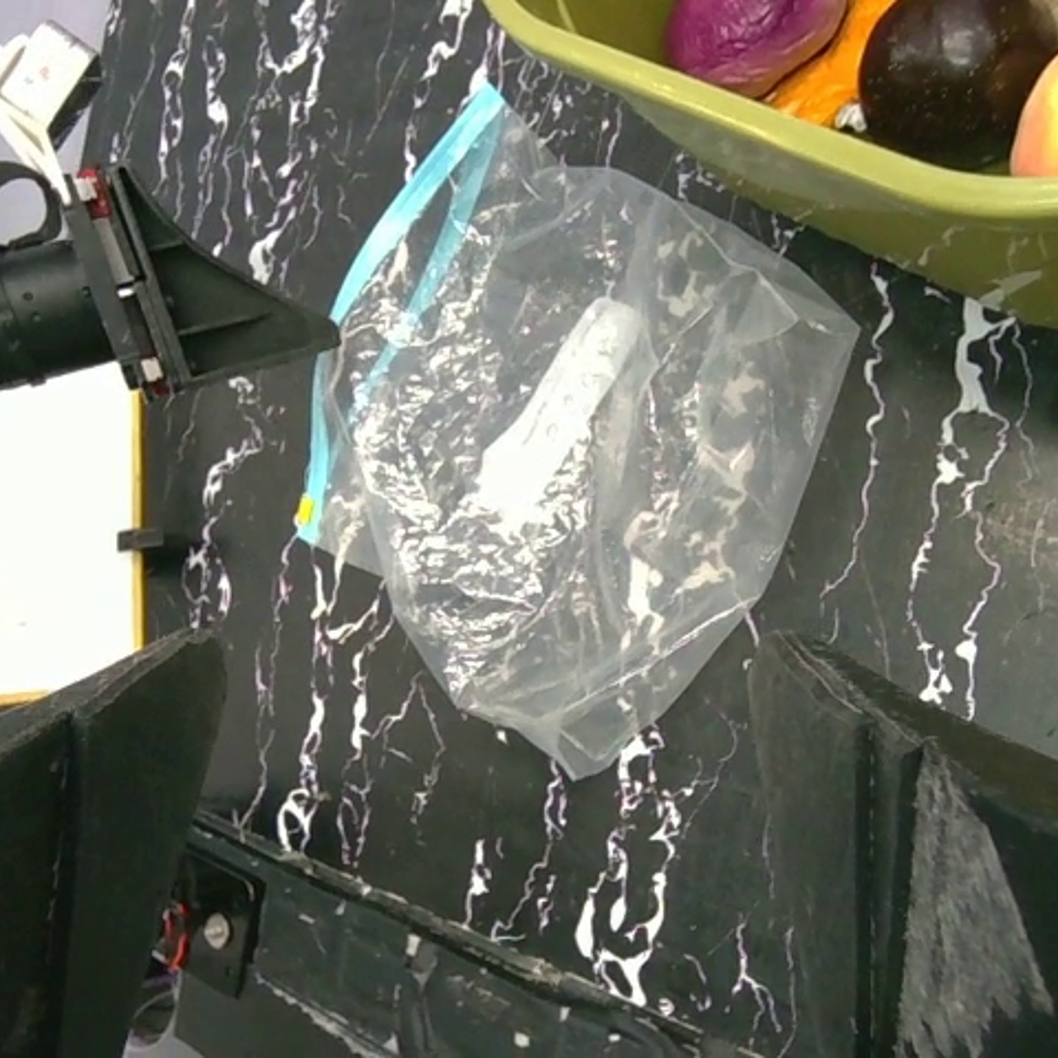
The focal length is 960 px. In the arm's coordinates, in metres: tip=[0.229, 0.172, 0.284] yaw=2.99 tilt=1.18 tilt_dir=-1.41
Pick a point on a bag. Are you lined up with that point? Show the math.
Bag: pixel (578, 386)
Going straight down, the gripper lands at: (919, 692)
Gap right in the image ≈ -0.148 m
Gap up in the image ≈ 0.153 m
Image right, in the arm's axes = (cos(yaw), sin(yaw)) = (cos(2.99), sin(2.99)) = (-0.989, 0.151)
Image up, in the arm's axes = (-sin(yaw), cos(yaw)) = (-0.151, -0.989)
Move = gap right · image right + gap up · image up = -0.148 · (-0.989, 0.151) + 0.153 · (-0.151, -0.989) = (0.123, -0.174) m
New position = tip + move = (0.229, 0.172) + (0.123, -0.174) = (0.352, -0.002) m
Length of the move = √(0.123² + (-0.174)²) = 0.213 m
Lined up (within 0.02 m)? 0.213 ≥ 0.02, so no
